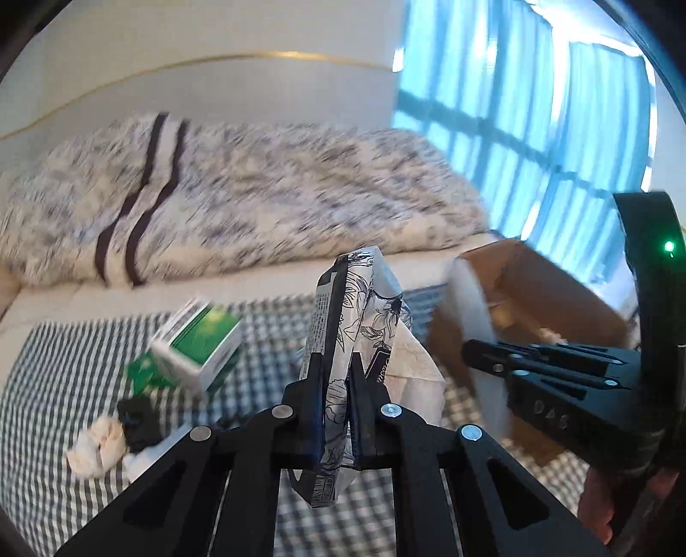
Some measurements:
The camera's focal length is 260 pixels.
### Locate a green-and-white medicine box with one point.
(200,347)

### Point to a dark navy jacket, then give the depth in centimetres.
Not in this picture.

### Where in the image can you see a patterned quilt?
(236,206)

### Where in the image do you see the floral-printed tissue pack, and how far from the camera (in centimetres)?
(356,309), 11.3 centimetres

